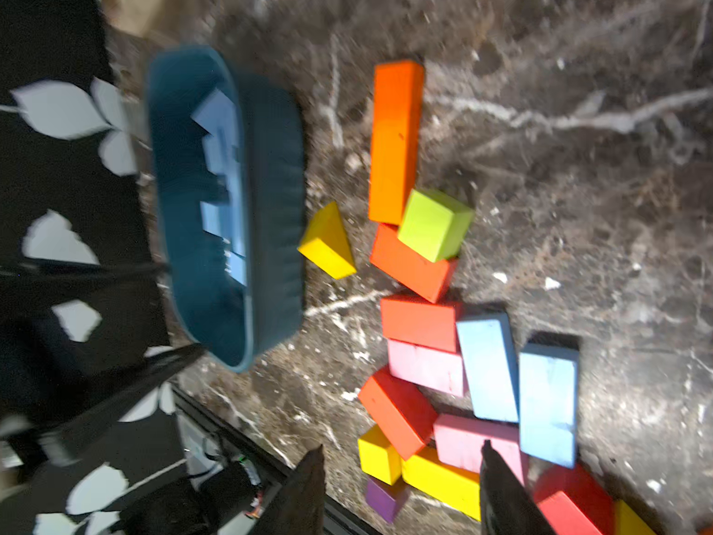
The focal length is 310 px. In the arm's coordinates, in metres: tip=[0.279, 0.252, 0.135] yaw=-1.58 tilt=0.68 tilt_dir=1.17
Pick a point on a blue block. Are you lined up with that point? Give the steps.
Blue block: pixel (482, 331)
Where the gripper would land if lowered vertically: (518, 338)
Error right in the image ≈ -0.018 m
Error up in the image ≈ 0.004 m
Image right, in the arm's axes = (cos(yaw), sin(yaw)) = (cos(-1.58), sin(-1.58)) = (-0.009, -1.000)
Image up, in the arm's axes = (-sin(yaw), cos(yaw)) = (1.000, -0.009)
Move = error right · image right + error up · image up = -0.018 · (-0.009, -1.000) + 0.004 · (1.000, -0.009) = (0.004, 0.018) m
Target = tip + move = (0.279, 0.252) + (0.004, 0.018) = (0.283, 0.270) m
Distance to move = √(0.004² + 0.018²) = 0.018 m
Lined up (within 0.02 m)? 0.018 < 0.02, so yes
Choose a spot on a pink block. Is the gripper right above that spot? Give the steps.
Pink block: pixel (424, 366)
Where the gripper would land if lowered vertically: (518, 338)
Error right in the image ≈ -0.059 m
Error up in the image ≈ -0.031 m
Image right, in the arm's axes = (cos(yaw), sin(yaw)) = (cos(-1.58), sin(-1.58)) = (-0.009, -1.000)
Image up, in the arm's axes = (-sin(yaw), cos(yaw)) = (1.000, -0.009)
Move = error right · image right + error up · image up = -0.059 · (-0.009, -1.000) + (-0.031) · (1.000, -0.009) = (-0.030, 0.059) m
Target = tip + move = (0.279, 0.252) + (-0.030, 0.059) = (0.249, 0.311) m
Distance to move = √((-0.030)² + 0.059²) = 0.066 m
Lined up (within 0.02 m)? 0.066 ≥ 0.02, so no
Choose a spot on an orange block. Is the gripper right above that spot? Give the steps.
Orange block: pixel (399, 75)
Where the gripper would land if lowered vertically: (518, 338)
Error right in the image ≈ -0.077 m
Error up in the image ≈ 0.144 m
Image right, in the arm's axes = (cos(yaw), sin(yaw)) = (cos(-1.58), sin(-1.58)) = (-0.009, -1.000)
Image up, in the arm's axes = (-sin(yaw), cos(yaw)) = (1.000, -0.009)
Move = error right · image right + error up · image up = -0.077 · (-0.009, -1.000) + 0.144 · (1.000, -0.009) = (0.145, 0.076) m
Target = tip + move = (0.279, 0.252) + (0.145, 0.076) = (0.424, 0.328) m
Distance to move = √(0.145² + 0.076²) = 0.164 m
Lined up (within 0.02 m)? 0.164 ≥ 0.02, so no
